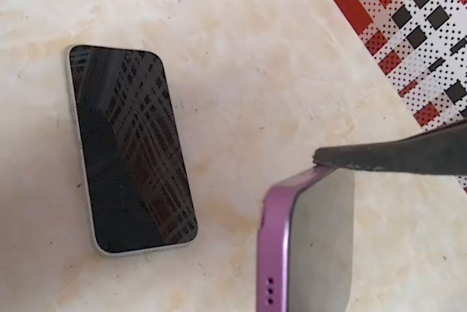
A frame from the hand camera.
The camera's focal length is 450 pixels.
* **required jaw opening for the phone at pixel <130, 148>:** 69 millimeters
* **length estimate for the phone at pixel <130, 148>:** 145 millimeters
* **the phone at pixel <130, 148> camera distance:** 315 millimeters
